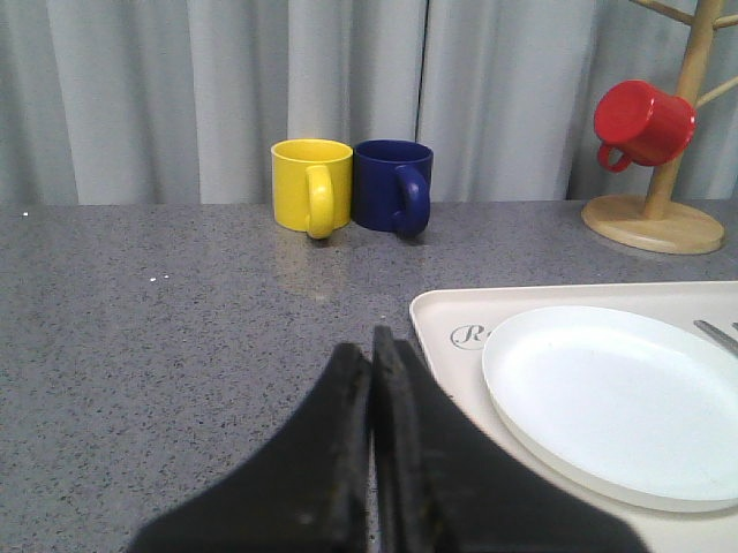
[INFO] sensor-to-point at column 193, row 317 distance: 45.8 centimeters.
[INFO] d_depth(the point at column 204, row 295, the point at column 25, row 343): 7.0 centimeters.
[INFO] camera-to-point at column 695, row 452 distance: 34.6 centimeters.
